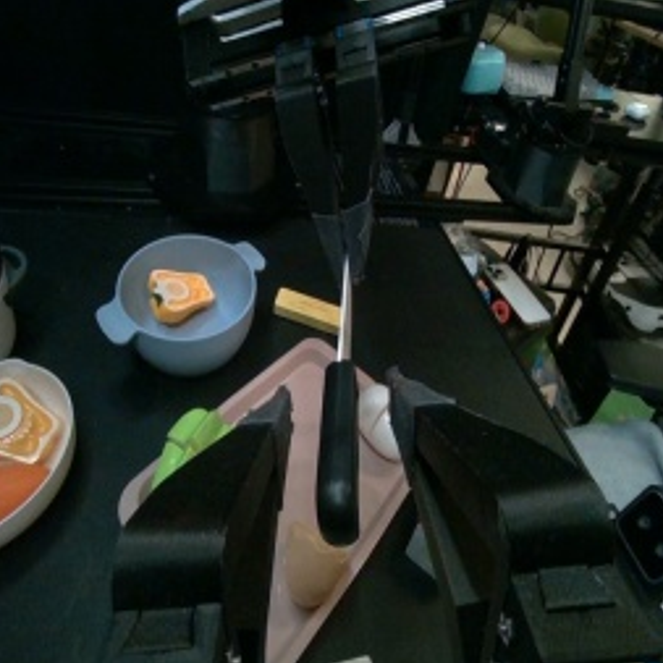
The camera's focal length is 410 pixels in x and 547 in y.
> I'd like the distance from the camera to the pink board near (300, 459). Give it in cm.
33.8cm
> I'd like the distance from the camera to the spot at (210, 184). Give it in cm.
52.1cm
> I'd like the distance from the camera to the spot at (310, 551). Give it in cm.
25.3cm
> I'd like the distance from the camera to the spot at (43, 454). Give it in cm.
28.6cm
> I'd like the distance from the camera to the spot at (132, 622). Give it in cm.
6.9cm
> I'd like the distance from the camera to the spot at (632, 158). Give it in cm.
88.5cm
